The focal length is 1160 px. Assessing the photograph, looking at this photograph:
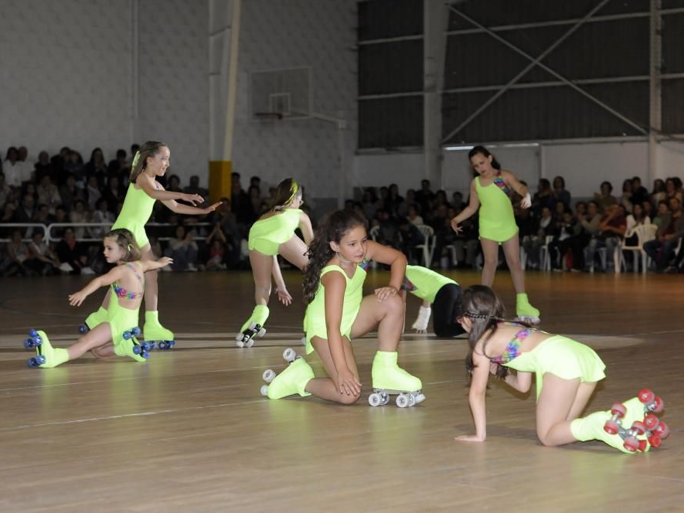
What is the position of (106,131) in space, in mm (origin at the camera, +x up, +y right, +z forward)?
(2517, -4753, 23483)

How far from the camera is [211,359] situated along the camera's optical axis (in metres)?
6.95

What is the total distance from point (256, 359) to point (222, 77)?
16.1m

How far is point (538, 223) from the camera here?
862 inches

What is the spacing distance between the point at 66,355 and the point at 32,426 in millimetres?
2083

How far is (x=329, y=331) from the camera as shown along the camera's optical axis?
16.1 feet

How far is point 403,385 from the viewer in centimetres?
513

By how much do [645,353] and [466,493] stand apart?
3925 millimetres

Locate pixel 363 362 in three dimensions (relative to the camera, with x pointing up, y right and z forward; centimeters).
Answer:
(-62, 13, 676)

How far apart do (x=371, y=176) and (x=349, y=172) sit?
570 mm

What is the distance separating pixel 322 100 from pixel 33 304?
16.7 meters

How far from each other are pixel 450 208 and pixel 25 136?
27.3 ft

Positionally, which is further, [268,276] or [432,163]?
[432,163]

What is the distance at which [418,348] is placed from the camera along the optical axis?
746 centimetres

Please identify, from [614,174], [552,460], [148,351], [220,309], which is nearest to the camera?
[552,460]

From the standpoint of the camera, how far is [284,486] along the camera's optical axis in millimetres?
3469

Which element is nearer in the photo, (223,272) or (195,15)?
(223,272)

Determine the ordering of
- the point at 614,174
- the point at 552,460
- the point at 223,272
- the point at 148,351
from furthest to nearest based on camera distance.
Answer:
the point at 614,174 > the point at 223,272 > the point at 148,351 > the point at 552,460

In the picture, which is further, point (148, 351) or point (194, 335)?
point (194, 335)

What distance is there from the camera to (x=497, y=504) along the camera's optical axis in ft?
10.6

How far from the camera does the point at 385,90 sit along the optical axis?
1104 inches

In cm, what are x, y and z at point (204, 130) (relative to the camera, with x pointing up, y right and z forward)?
(277, -302, 2553)

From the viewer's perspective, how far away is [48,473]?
3636 mm
